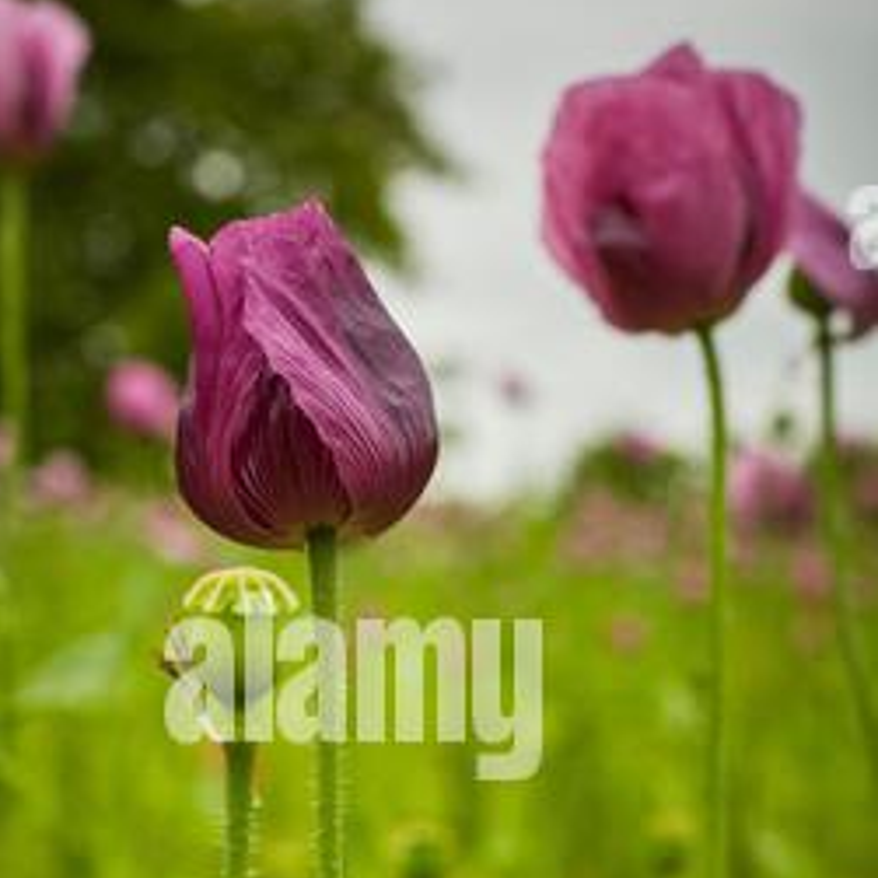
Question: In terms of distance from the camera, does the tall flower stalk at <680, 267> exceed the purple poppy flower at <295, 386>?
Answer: yes

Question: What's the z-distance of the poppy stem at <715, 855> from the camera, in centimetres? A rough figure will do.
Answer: roughly 77 centimetres

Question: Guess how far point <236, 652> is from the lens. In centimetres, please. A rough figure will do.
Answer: roughly 62 centimetres

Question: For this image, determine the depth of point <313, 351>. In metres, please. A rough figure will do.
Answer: roughly 0.62 metres

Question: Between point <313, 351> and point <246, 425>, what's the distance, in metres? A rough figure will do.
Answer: roughly 0.02 metres

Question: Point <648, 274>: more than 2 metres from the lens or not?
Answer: no

